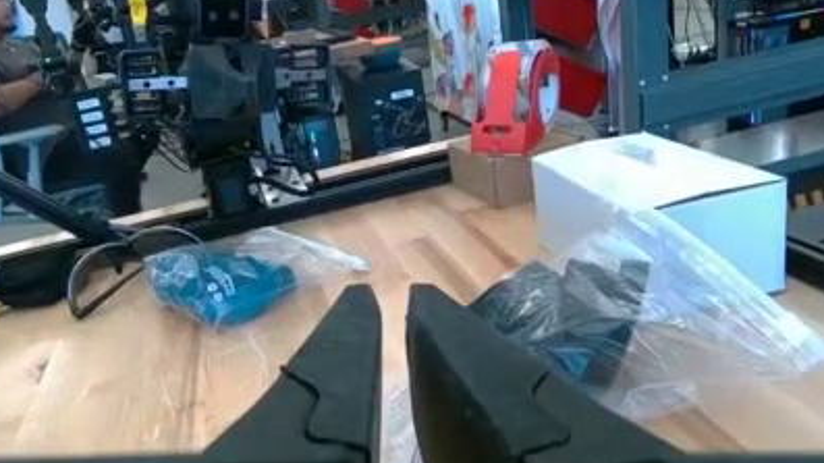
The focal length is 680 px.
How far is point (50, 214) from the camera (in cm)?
71.6
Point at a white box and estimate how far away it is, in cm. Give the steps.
Pixel: (625, 173)
Opposite edges: (533, 182), (785, 226)
Size in pixels = √((785 − 533)² + (226 − 182)²) = 256 px
True size ≈ 17.5 cm
Depth = focal length × true size / size in pixels = 680 × 17.5 / 256 = 46.5 cm
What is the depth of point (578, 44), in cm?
288.6
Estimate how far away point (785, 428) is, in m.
0.331
